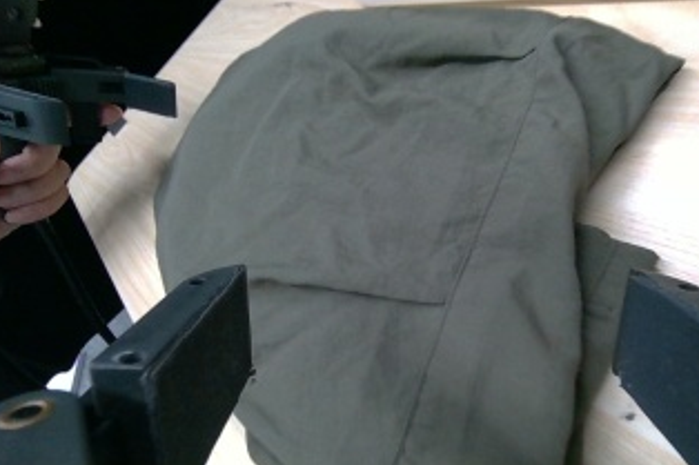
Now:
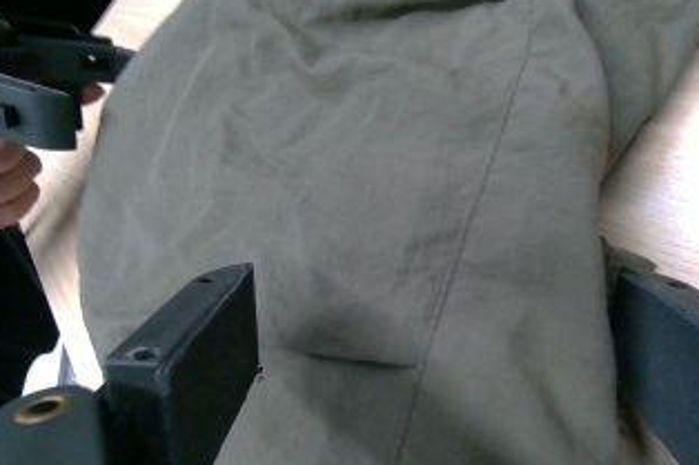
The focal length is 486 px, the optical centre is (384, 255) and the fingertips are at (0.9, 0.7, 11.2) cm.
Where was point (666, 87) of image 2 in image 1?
[634, 123]
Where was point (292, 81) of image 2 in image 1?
[355, 108]
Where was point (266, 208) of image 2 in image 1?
[334, 196]
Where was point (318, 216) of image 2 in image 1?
[375, 202]
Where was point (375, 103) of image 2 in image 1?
[420, 126]
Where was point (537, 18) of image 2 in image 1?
[539, 75]
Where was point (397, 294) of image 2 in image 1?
[433, 257]
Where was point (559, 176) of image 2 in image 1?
[548, 179]
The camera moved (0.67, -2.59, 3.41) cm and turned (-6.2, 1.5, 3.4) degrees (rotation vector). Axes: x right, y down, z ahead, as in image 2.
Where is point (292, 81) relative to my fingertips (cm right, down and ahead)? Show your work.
In image 1: (355, 108)
Lens distortion: small
With the camera's turn undone = (355, 108) rotated by (6.2, -1.5, -3.4) degrees = (330, 51)
Disparity in x = 330 - 292 = 38 px
Pixels from centre = 330 - 384 = -54 px
Depth = (focal length × move right - pixels from centre × move ahead) / disparity = (486 × 0.67 - (-54) × 3.41) / 38 = (325.62 - (-184.14)) / 38 = 509.76 / 38 = 13.4 cm
Right of the camera = (x - centre x) × depth / focal length = (292 - 384) × 13.4 / 486 = -2.5 cm
Down from the camera = (y - centre y) × depth / focal length = (81 - 255) × 13.4 / 486 = -4.8 cm
Offset = (right, down, depth) - fingertips = (-2.5, -4.8, 13.4) - (0.9, 0.7, 11.2) = (-3.4, -5.5, 2.2) cm
Would closing now pinch that exact spot? no
